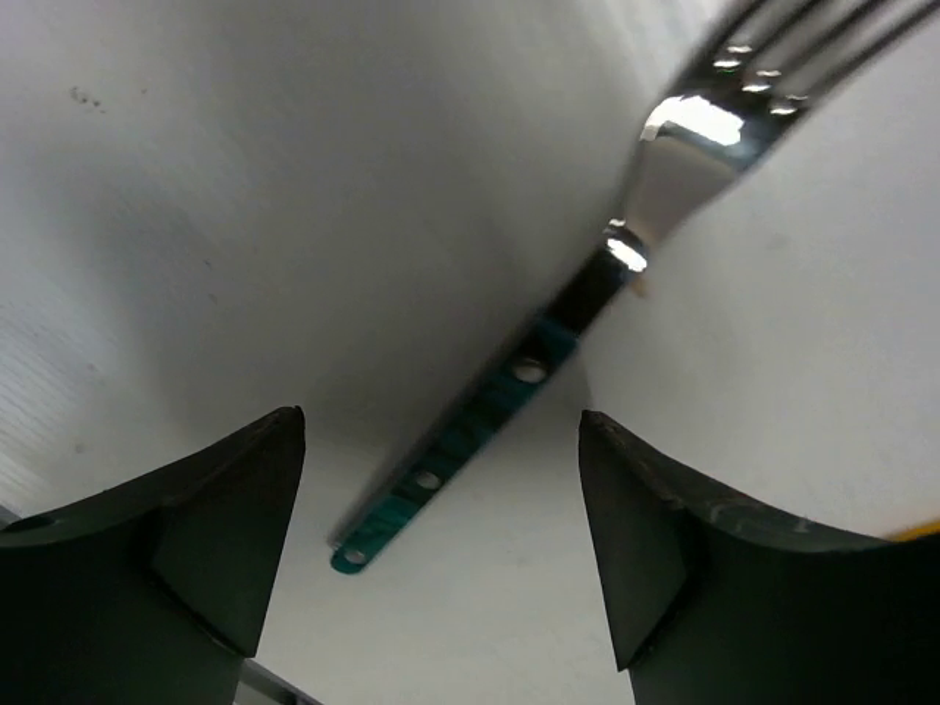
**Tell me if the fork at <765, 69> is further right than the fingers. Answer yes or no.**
yes

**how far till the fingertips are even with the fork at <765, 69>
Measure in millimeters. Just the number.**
25

